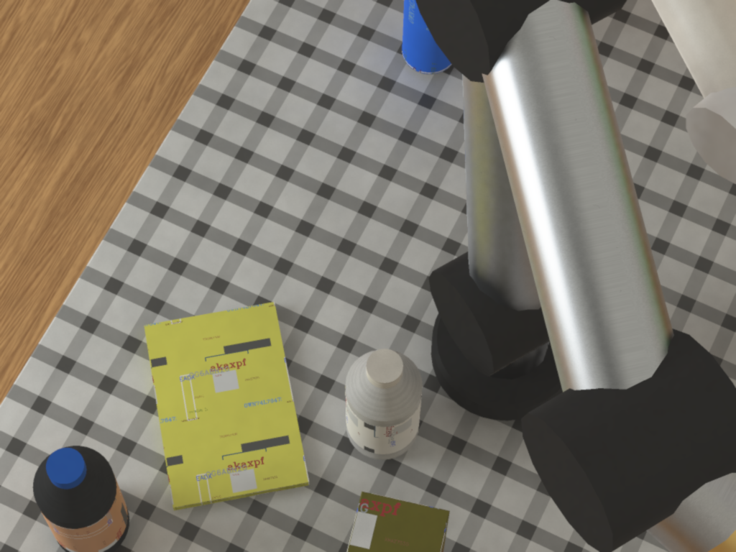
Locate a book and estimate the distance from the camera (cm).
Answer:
(225,406), 158.0 cm

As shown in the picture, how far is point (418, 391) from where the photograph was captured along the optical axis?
4.882 feet

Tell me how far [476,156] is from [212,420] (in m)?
0.424

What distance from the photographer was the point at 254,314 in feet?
5.306

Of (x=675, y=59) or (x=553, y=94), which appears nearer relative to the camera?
(x=553, y=94)

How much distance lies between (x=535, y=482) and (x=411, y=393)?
16.0 cm

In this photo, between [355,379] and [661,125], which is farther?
[661,125]

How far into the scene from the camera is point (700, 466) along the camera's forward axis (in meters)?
1.064

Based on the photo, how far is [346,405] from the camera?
1.516 metres

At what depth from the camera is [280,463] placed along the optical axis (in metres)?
1.558

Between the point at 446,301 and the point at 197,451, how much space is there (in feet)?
0.867

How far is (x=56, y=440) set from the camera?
5.169 ft

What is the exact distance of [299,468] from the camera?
155.7 cm

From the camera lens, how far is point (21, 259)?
8.621ft

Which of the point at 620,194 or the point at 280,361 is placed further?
the point at 280,361

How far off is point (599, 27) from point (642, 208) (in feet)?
0.661

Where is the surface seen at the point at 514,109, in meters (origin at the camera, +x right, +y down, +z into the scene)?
(0.091, -0.103, 1.109)

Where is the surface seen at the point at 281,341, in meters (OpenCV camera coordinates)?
(-0.078, 0.059, 1.606)
